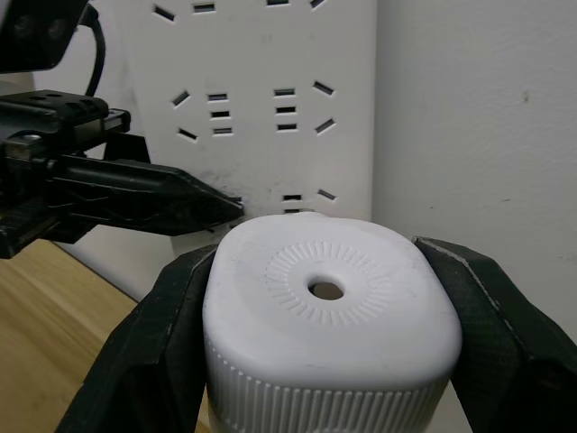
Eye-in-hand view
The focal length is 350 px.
How far away does the mosquito repellent heater seen at (329, 307) sit from the point where this was shot?
Roughly 7.5cm from the viewpoint.
Distance between the point at (325, 336) and the mosquito repellent heater seen at (329, 307) please
Just about 0.9cm.
The point at (325, 336) or the point at (261, 41), farther from camera?
It's the point at (261, 41).
Where along the depth axis is the point at (223, 330), counting from the camera?
Somewhere near 6.6cm.
